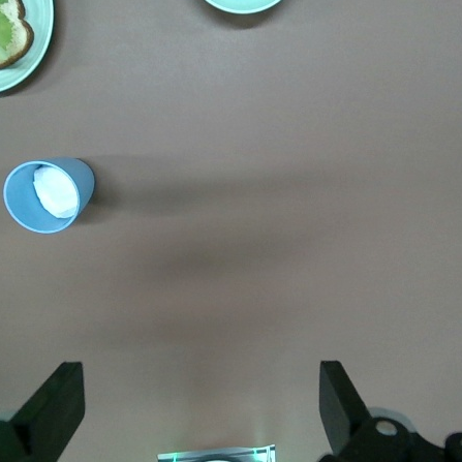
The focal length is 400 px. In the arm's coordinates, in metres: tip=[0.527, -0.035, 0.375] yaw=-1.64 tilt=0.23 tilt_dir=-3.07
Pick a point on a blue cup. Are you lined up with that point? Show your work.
Blue cup: at (24, 206)
Where the gripper would land: (210, 175)
Offset right in the image ≈ -0.210 m
Offset up in the image ≈ -0.014 m
Image right, in the arm's axes = (cos(yaw), sin(yaw)) = (cos(-1.64), sin(-1.64)) = (-0.069, -0.998)
Image up, in the arm's axes = (-sin(yaw), cos(yaw)) = (0.998, -0.069)
Move = offset right × image right + offset up × image up = -0.210 × (-0.069, -0.998) + (-0.014) × (0.998, -0.069) = (0.001, 0.211) m
Target = tip + move = (0.527, -0.035) + (0.001, 0.211) = (0.528, 0.176) m
Distance to move = √(0.001² + 0.211²) = 0.211 m
Lined up (within 0.02 m)? 0.211 ≥ 0.02, so no
